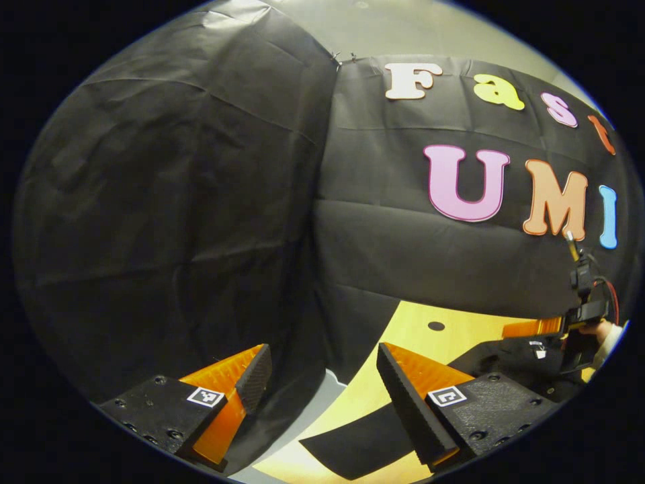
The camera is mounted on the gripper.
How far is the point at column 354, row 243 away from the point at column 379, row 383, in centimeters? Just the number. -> 59.3
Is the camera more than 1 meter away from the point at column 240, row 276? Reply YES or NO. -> NO
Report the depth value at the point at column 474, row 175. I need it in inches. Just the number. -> 22.3
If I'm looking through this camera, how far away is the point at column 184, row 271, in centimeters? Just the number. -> 35.3
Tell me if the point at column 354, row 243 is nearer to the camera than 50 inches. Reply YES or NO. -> YES
